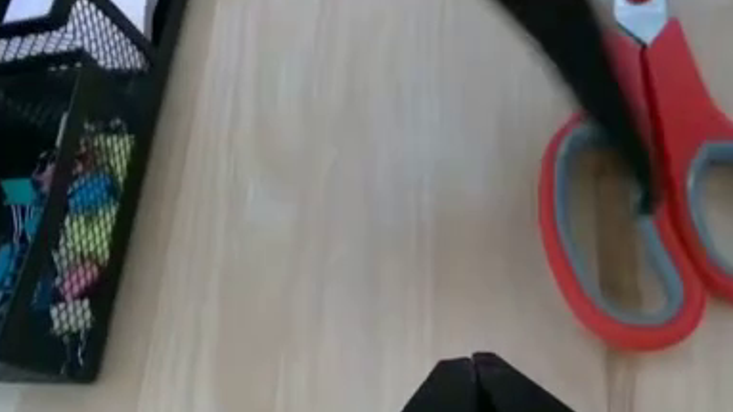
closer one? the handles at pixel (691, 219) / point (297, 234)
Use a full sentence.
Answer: Comparing the handles at pixel (691, 219) and point (297, 234), the smaller distance from the camera belongs to the handles at pixel (691, 219).
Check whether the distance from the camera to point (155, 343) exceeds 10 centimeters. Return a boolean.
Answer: True
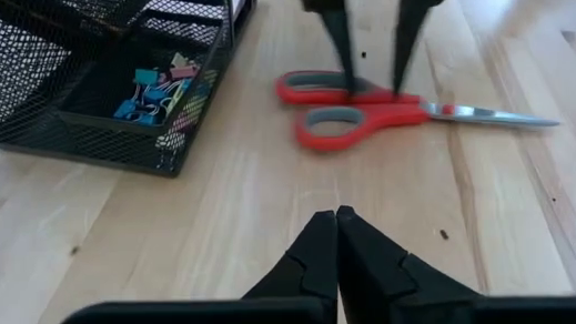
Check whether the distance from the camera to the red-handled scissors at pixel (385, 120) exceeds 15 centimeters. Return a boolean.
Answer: True
